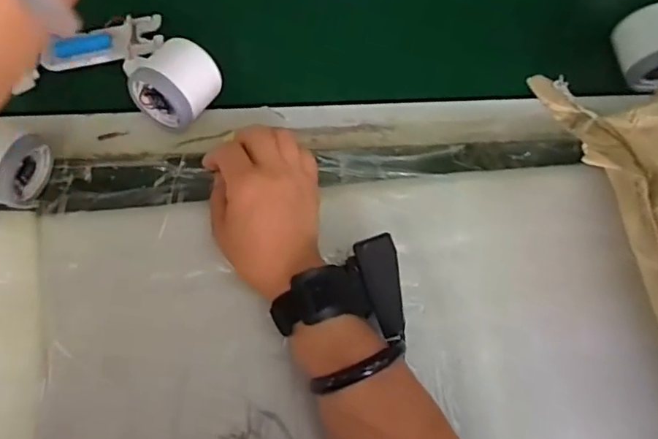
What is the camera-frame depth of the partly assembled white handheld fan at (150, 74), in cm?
46.2
